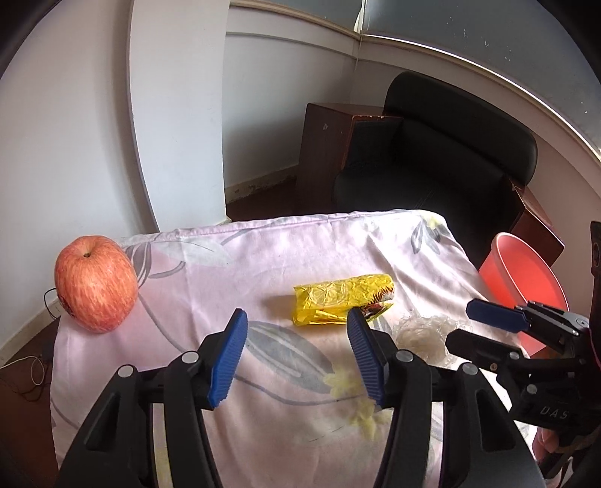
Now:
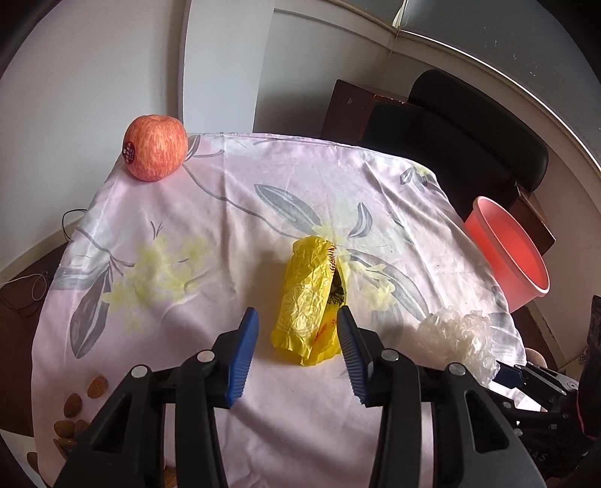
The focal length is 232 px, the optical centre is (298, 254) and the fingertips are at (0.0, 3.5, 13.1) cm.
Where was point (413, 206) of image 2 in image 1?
[434, 286]
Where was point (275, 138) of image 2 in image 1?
[248, 228]
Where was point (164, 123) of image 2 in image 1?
[92, 262]
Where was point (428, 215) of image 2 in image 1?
[450, 293]
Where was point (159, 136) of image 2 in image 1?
[90, 288]
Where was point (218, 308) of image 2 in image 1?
out of view
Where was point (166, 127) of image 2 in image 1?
[95, 268]
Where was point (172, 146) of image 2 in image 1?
[113, 294]
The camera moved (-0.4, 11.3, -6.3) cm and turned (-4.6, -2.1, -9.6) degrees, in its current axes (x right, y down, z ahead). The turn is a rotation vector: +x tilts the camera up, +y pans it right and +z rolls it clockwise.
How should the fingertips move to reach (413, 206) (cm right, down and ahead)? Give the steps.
Same point in image 1: (434, 286)
Lens distortion: too large to triangulate
Depth by eye ~ 29.2 cm
Right of the camera ~ 16.1 cm
Down from the camera ~ -6.8 cm
From the fingertips = (right, down, depth) - fingertips = (16.1, -6.8, 29.2) - (0.0, 3.5, 13.1) = (16.1, -10.3, 16.1) cm
Would the fingertips close on that exact spot? no
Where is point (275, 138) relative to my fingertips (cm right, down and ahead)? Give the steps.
Same point in image 1: (248, 228)
Lens distortion: too large to triangulate
Depth by eye ~ 30.3 cm
Right of the camera ~ -3.4 cm
Down from the camera ~ -16.8 cm
From the fingertips = (right, down, depth) - fingertips = (-3.4, -16.8, 30.3) - (0.0, 3.5, 13.1) = (-3.4, -20.3, 17.2) cm
Would the fingertips close on that exact spot? no
